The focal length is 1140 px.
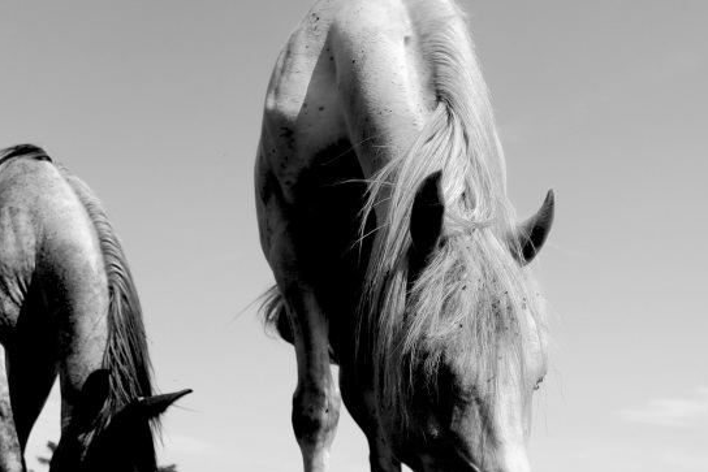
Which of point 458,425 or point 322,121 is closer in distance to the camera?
point 458,425

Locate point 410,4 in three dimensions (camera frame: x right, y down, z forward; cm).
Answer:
(27, -110, 540)

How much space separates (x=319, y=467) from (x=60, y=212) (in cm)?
327

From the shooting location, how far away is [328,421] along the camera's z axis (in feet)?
16.1

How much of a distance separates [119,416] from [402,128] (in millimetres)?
2489

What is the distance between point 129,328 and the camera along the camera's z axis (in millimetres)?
6904

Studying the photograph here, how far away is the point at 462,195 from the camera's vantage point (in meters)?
4.12

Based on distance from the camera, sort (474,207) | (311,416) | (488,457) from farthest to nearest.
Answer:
(311,416), (474,207), (488,457)

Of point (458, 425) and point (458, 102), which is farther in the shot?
point (458, 102)

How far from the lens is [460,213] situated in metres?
3.96

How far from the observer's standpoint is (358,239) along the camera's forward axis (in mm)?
4592

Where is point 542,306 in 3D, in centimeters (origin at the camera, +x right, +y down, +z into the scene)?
(62, 23, 385)

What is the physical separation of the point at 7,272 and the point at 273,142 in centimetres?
267

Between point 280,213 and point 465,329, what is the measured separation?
6.46 feet

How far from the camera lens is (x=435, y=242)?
12.7ft

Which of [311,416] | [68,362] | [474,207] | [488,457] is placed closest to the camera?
[488,457]

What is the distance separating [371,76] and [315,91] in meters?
0.57

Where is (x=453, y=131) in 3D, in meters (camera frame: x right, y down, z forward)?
(0.38, -0.40, 4.35)

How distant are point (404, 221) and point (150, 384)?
11.0ft

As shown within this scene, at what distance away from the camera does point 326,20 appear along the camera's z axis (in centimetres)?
576

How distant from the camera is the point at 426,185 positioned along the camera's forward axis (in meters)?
3.77

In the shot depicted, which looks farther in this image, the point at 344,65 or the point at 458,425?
the point at 344,65

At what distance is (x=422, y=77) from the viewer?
487 cm
